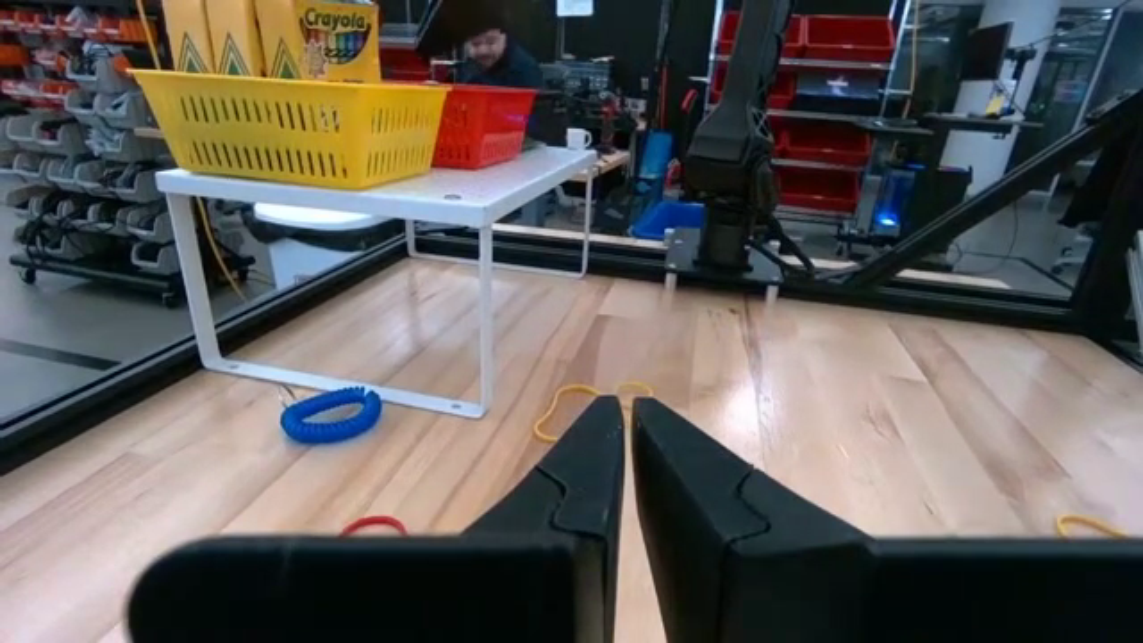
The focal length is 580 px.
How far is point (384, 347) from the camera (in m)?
0.46
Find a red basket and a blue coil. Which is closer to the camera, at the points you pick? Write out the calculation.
Red basket: at (843, 36), depth ≈ 353.4 cm
Blue coil: at (308, 431), depth ≈ 33.3 cm
Depths: 33.3 < 353.4
Closer to the camera: blue coil
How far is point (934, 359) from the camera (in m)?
0.49
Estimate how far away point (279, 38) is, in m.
0.32
